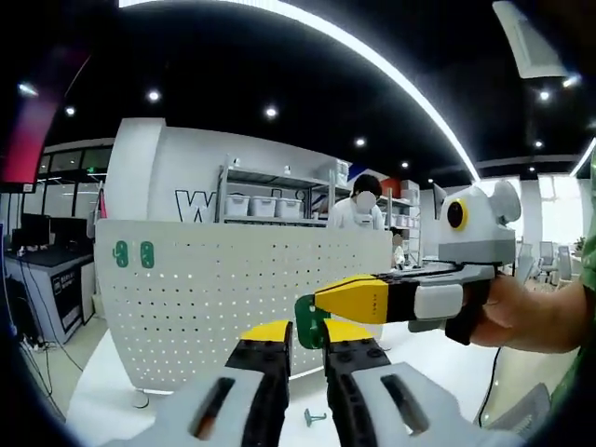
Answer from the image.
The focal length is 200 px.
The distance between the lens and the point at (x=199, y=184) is 2.4m.
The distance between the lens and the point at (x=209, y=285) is 0.3m.
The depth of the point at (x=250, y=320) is 0.3m.
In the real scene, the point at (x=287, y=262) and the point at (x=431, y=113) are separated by 2.5m, point to point.
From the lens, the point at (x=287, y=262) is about 0.4m away.
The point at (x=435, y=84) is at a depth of 1.6m.
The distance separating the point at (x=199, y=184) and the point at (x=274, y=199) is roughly 1.1m.
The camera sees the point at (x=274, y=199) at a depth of 2.4m.
